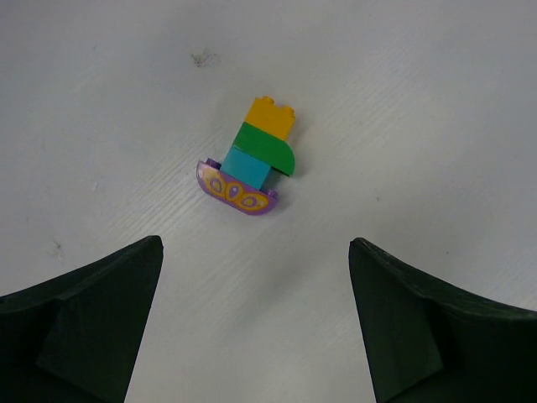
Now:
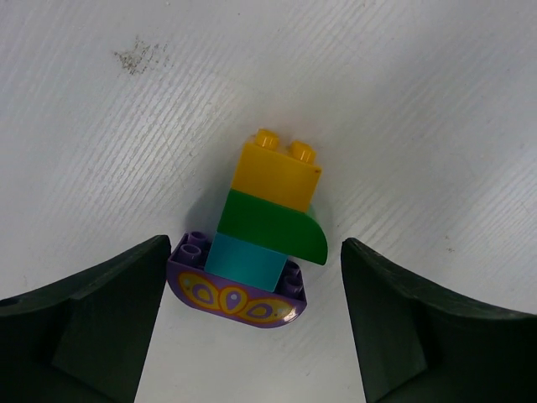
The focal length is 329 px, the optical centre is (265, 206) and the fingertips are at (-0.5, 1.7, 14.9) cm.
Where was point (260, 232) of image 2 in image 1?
[256, 149]
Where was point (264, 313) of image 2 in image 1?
[251, 203]
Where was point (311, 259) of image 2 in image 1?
[283, 170]
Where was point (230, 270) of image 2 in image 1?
[235, 171]
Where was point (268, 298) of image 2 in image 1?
[255, 193]
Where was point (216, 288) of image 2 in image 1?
[225, 182]
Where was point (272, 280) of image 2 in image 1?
[259, 181]
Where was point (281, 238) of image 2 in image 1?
[267, 153]
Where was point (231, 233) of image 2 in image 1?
[239, 148]
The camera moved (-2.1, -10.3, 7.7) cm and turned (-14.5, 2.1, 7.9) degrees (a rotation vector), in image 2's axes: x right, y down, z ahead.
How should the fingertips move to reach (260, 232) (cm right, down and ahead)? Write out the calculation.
Match in image 1: (256, 149)
Lens distortion: small
Without the rotation = (256, 149) rotated by (14.5, -2.1, -7.9) degrees = (228, 60)
Shift in y = 60 - 232 = -172 px
Pixels from centre = 60 - 206 = -146 px
Depth = (focal length * move down - pixels from centre * move ahead) / shift = (329 * (-10.3) - (-146) * 7.7) / (-172) = (-3388.7 - (-1124.2)) / (-172) = -2264.5 / (-172) = 13.2 cm
Right of the camera = (x - centre x) * depth / focal length = (260 - 265) * 13.2 / 329 = -0.2 cm
Down from the camera = (y - centre y) * depth / focal length = (232 - 206) * 13.2 / 329 = 1.0 cm
Offset = (right, down, depth) - fingertips = (-0.2, 1.0, 13.2) - (-0.5, 1.7, 14.9) = (0.3, -0.7, -1.7) cm
Would the fingertips close on that exact spot? maybe
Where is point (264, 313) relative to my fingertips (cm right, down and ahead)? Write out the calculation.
Match in image 1: (251, 203)
Lens distortion: small
Without the rotation = (251, 203) rotated by (14.5, -2.1, -7.9) degrees = (232, 121)
Shift in y = 121 - 313 = -192 px
Pixels from centre = 121 - 206 = -85 px
Depth = (focal length * move down - pixels from centre * move ahead) / shift = (329 * (-10.3) - (-85) * 7.7) / (-192) = (-3388.7 - (-654.5)) / (-192) = -2734.2 / (-192) = 14.2 cm
Right of the camera = (x - centre x) * depth / focal length = (264 - 265) * 14.2 / 329 = 0.0 cm
Down from the camera = (y - centre y) * depth / focal length = (313 - 206) * 14.2 / 329 = 4.6 cm
Offset = (right, down, depth) - fingertips = (0.0, 4.6, 14.2) - (-0.5, 1.7, 14.9) = (0.5, 2.9, -0.7) cm
Would the fingertips close on that exact spot? maybe
